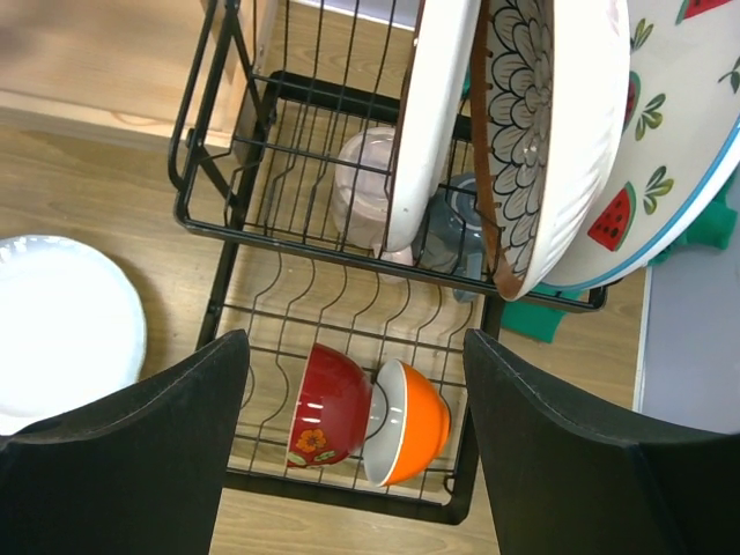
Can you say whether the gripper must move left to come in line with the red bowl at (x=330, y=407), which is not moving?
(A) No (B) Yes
(B)
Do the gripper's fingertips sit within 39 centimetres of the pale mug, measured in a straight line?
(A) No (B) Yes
(B)
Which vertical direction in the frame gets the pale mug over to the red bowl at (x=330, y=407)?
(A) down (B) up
(A)
